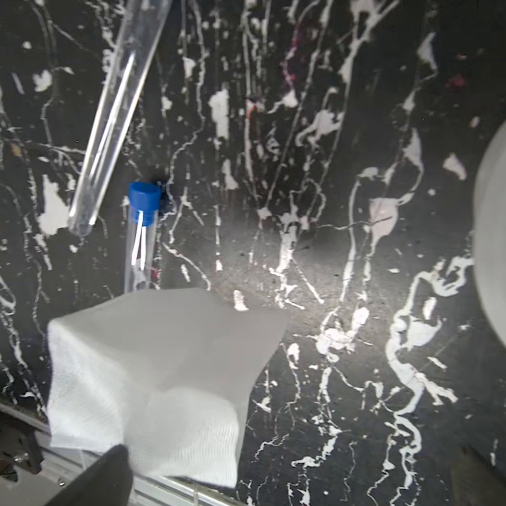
To point right at the blue cap located at (144,192), I need to shift 8 centimetres left and 5 centimetres up.
The lateral correction needed for the test tube located at (125,74) is to the left.
The test tube located at (125,74) appears at a camera distance of 17 centimetres.
Measured along the approach axis, the fingertips are short of the blue cap located at (144,192) by 11 centimetres.
